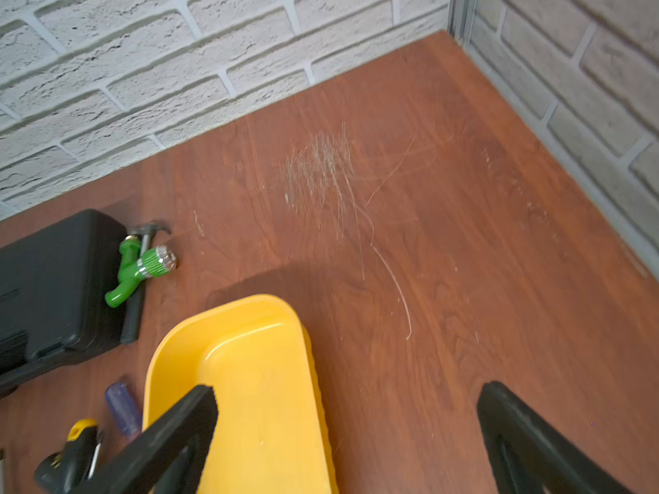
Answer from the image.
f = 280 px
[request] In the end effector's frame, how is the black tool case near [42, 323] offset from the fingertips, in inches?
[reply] Left: 14.7 inches, down: 5.7 inches, forward: 7.6 inches
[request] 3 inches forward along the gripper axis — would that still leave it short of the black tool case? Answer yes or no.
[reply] Yes
